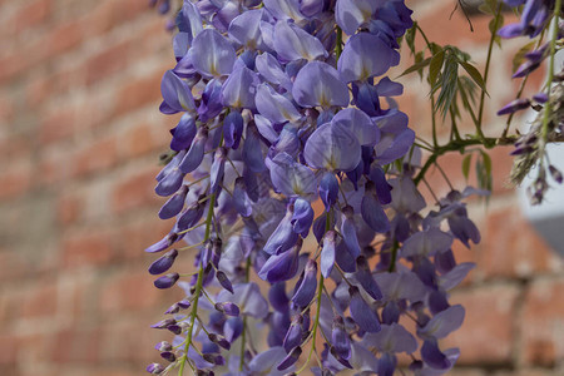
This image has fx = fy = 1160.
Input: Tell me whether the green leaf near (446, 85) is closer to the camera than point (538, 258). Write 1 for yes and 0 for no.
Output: 1
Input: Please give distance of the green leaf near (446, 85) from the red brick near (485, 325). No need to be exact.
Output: 47cm
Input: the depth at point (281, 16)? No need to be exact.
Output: 48cm
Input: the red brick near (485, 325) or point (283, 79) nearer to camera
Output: Point (283, 79)
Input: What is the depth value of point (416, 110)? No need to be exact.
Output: 105cm
